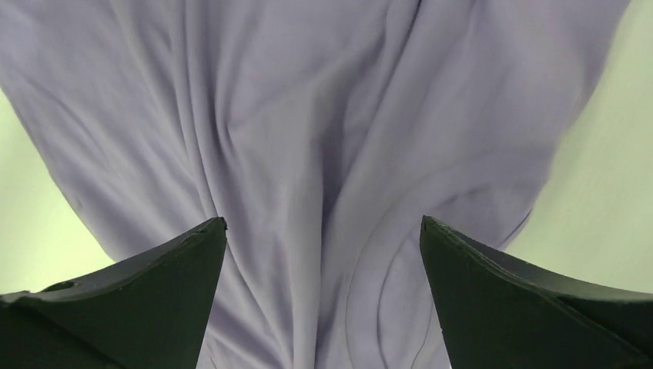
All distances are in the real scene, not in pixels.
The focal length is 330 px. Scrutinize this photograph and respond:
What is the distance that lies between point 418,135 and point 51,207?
0.927 ft

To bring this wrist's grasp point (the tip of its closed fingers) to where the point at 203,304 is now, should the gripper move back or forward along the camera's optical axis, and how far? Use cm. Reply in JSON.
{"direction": "back", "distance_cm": 2.8}

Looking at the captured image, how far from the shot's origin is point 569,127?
0.191 metres

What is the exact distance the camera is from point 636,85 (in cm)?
18.4

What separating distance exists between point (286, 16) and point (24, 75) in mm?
214

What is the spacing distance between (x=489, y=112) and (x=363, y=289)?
0.136 meters

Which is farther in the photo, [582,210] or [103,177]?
[103,177]

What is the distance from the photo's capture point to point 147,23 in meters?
0.235

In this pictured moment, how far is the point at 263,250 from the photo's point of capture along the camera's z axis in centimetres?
23.0

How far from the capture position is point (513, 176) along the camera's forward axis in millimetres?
198

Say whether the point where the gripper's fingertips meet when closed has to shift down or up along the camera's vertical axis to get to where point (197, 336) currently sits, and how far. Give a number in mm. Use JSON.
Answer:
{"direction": "down", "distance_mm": 36}

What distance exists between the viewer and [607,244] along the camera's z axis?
0.191 meters

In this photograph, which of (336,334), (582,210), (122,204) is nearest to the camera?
(582,210)

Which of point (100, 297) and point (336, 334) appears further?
point (336, 334)

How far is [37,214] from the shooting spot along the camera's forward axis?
263 mm

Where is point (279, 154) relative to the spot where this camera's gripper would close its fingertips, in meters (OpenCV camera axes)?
(-0.030, -0.038, 0.074)

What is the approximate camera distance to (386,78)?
0.208m

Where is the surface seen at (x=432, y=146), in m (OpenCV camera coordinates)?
(0.067, -0.025, 0.206)

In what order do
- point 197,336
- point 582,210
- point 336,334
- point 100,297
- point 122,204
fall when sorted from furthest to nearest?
point 122,204 > point 336,334 > point 582,210 > point 197,336 > point 100,297

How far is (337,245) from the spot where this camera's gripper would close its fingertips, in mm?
75

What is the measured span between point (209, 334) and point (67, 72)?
0.224 meters

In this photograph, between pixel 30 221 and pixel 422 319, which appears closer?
pixel 422 319

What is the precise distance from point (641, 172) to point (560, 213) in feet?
0.153

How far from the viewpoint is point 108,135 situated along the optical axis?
0.808 feet

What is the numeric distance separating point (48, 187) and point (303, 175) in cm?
20.7

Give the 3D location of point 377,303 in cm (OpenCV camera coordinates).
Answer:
(3.5, 7.7, 21.8)

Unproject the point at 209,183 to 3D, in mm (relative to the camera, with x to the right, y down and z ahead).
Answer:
(-81, -2, 234)
